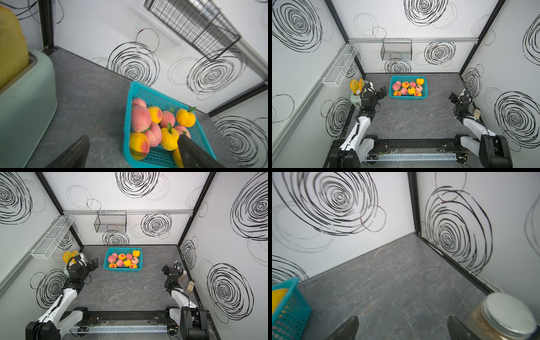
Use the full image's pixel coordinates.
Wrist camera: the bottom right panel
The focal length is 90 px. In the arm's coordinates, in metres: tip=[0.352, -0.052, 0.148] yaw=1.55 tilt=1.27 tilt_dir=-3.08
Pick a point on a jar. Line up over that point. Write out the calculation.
Jar: at (506, 315)
Where the gripper would land: (421, 335)
Error right in the picture ≈ 0.109 m
Error up in the picture ≈ 0.000 m
Picture right, in the arm's axes = (cos(yaw), sin(yaw)) = (cos(1.55), sin(1.55)) = (0.021, 1.000)
Picture up, in the arm's axes = (-sin(yaw), cos(yaw)) = (-1.000, 0.021)
Move = error right * picture right + error up * picture up = 0.109 * (0.021, 1.000) + 0.000 * (-1.000, 0.021) = (0.002, 0.109) m
Target = tip + move = (0.352, -0.052) + (0.002, 0.109) = (0.354, 0.057) m
Distance to move = sqrt(0.002^2 + 0.109^2) = 0.109 m
Lined up already (within 0.02 m)? 0.109 >= 0.02, so no
